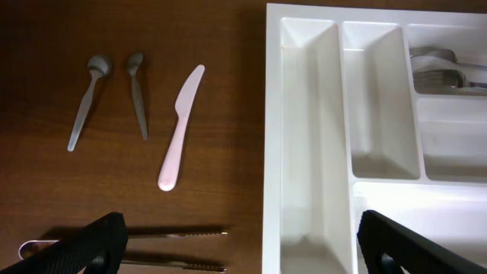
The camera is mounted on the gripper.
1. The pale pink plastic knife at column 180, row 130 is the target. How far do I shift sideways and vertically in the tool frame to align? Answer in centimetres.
left: 8.0cm, down: 5.9cm
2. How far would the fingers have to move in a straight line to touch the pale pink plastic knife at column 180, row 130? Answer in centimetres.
approx 24.0cm
